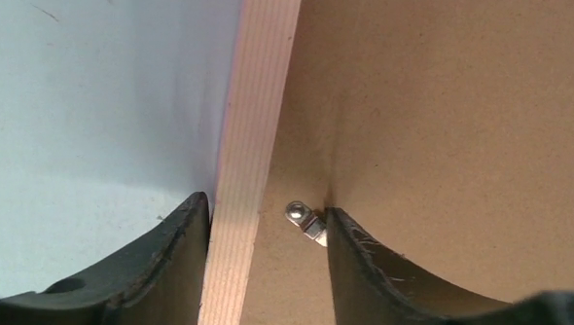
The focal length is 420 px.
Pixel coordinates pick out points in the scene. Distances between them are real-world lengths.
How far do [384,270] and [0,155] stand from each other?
0.419 ft

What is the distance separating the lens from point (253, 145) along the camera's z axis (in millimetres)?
141

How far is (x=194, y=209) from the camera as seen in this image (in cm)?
12.9

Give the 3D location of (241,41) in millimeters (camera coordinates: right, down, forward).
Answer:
(-14, -38, 130)

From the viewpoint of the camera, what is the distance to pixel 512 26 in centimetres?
14.1

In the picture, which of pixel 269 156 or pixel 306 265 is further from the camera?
pixel 306 265

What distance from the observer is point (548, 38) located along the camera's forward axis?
0.145 m

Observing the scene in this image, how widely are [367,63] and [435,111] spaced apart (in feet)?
0.102

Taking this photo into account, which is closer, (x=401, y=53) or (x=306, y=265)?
(x=401, y=53)

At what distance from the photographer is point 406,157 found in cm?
15.3

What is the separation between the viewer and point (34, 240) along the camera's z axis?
5.82 inches

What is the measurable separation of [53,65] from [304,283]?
0.118 metres

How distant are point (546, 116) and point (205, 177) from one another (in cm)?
12.6

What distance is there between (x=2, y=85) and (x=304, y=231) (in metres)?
0.112

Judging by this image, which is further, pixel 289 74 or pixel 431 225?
pixel 431 225

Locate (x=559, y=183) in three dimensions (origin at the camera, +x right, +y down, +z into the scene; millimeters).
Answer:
(107, 8, 165)

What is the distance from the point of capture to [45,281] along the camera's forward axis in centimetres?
15.5

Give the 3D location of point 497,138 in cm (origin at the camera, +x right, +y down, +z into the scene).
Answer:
(7.7, -0.9, 15.5)

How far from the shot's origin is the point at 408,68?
0.142 meters

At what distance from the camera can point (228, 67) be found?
135 mm

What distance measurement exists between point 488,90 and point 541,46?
22 millimetres
